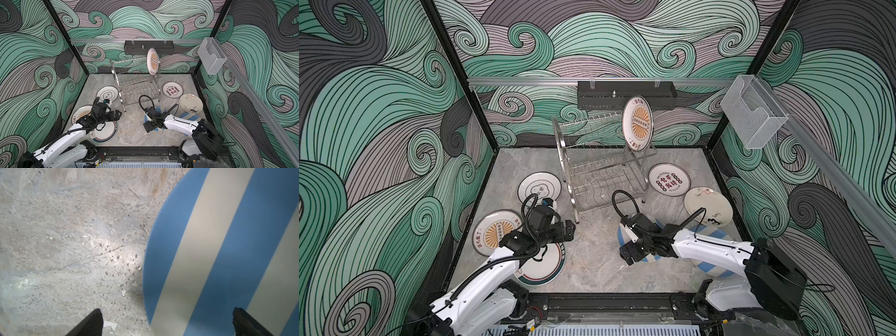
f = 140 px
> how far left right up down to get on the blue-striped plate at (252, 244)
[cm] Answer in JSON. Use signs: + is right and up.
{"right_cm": 6.5, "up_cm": 3.7}
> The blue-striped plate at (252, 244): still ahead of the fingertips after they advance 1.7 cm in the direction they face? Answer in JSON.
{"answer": true}
